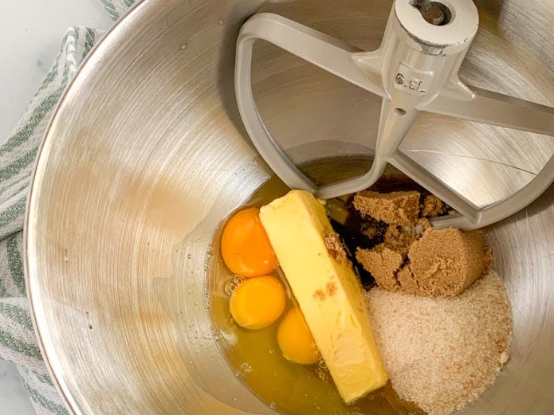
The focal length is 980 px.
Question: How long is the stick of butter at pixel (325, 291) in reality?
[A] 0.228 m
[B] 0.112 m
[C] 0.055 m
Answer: B

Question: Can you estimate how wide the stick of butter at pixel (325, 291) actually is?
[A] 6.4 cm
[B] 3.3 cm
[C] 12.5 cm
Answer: B

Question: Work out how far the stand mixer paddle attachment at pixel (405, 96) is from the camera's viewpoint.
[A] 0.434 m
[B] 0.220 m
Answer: A

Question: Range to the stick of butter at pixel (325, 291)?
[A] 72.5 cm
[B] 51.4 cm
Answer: B

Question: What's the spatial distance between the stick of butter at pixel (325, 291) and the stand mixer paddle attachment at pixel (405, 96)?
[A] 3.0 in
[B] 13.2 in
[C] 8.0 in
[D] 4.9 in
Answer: D

